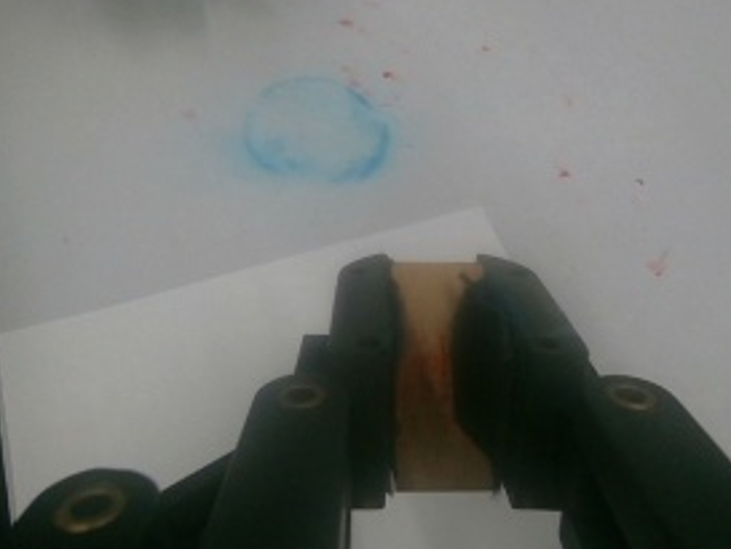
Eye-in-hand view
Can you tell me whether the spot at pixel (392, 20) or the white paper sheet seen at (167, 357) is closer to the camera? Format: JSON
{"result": "white paper sheet seen at (167, 357)"}
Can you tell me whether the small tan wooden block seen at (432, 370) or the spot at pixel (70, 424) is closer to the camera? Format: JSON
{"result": "small tan wooden block seen at (432, 370)"}
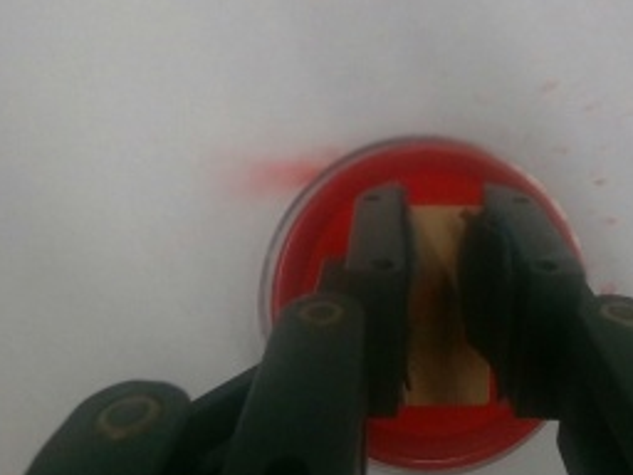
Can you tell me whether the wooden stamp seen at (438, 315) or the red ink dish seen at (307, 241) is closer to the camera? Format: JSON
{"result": "wooden stamp"}
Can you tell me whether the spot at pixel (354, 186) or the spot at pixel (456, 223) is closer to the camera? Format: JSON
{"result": "spot at pixel (456, 223)"}
